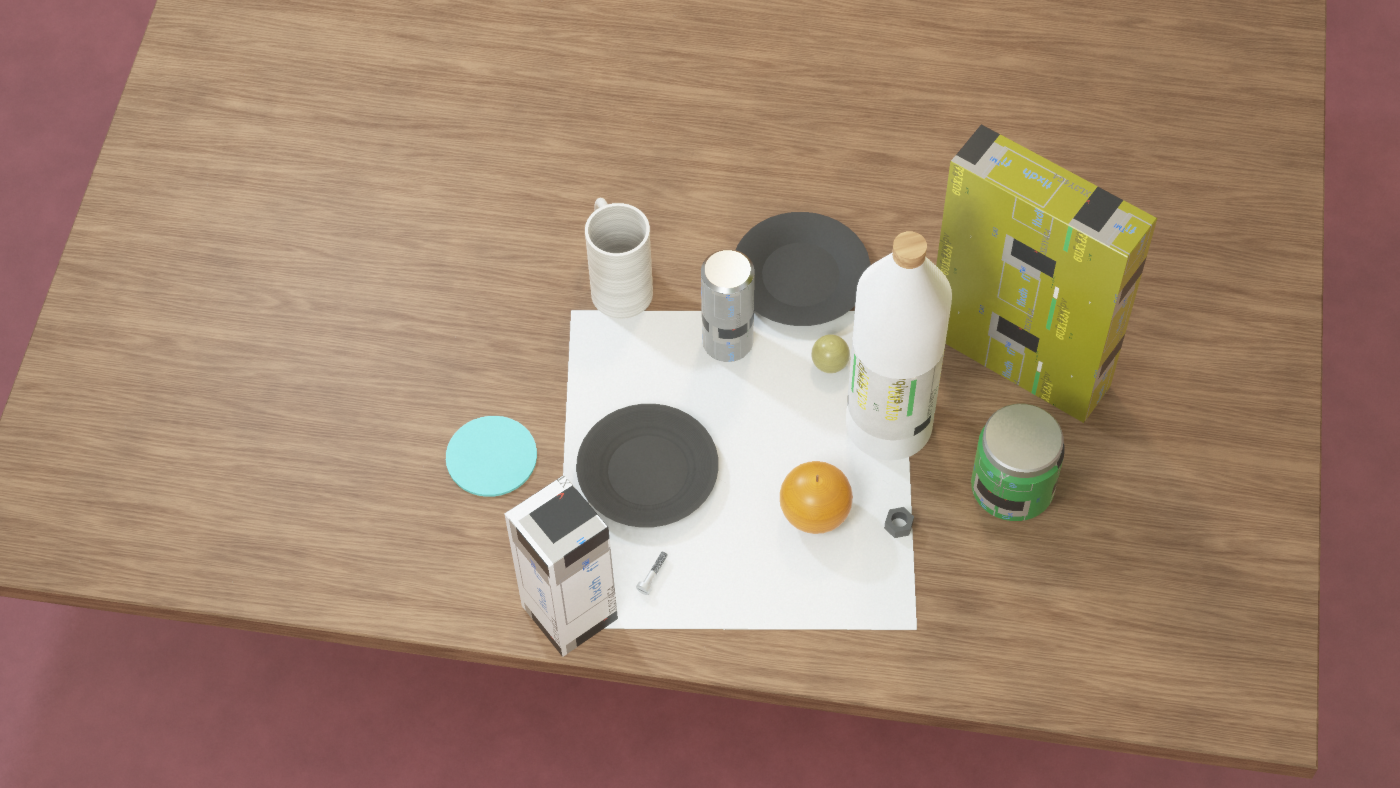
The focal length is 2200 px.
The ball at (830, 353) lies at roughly 2.23 meters from the camera.
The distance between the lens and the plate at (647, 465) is 2.20 meters.
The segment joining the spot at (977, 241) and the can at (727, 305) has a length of 0.26 meters.
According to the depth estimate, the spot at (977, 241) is 2.10 meters from the camera.
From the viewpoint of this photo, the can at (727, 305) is 2.17 meters away.
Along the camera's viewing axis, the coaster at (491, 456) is 2.21 meters out.
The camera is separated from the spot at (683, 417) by 2.22 meters.
